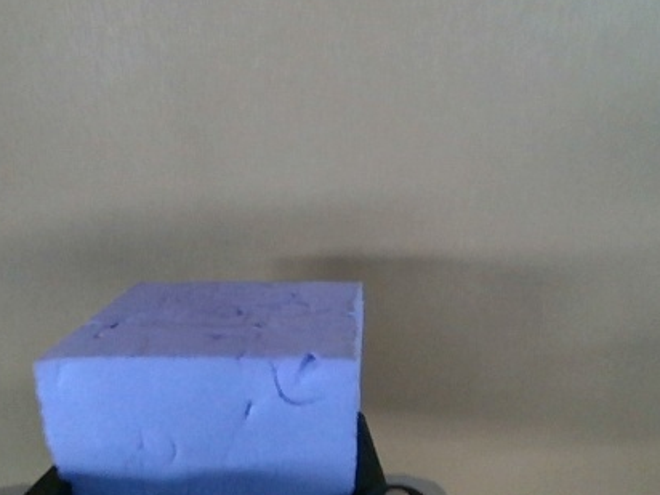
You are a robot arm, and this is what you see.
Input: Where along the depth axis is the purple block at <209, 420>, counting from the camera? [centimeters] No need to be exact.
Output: Estimated at 11 centimeters.
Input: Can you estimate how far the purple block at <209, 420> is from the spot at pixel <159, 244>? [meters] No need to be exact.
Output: Roughly 0.12 meters in a straight line.
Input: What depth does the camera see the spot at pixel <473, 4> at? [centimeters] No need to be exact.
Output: Looks like 19 centimeters.
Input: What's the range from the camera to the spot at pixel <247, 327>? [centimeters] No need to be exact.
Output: I'd say 12 centimeters.
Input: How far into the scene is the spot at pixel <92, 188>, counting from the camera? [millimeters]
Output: About 221 millimeters.
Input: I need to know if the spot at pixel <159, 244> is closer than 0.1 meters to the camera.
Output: No
